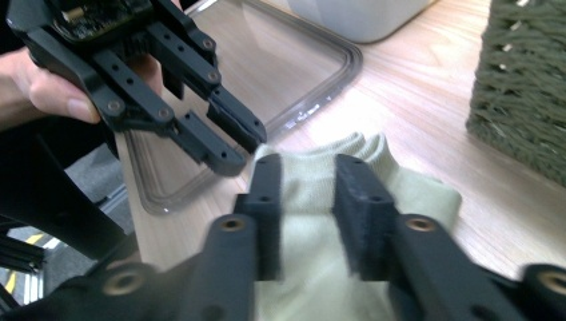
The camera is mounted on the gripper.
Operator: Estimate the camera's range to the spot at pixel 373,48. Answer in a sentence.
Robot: From the lens, the spot at pixel 373,48 is about 225 mm away.
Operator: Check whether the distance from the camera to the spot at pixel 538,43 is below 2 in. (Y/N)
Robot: N.
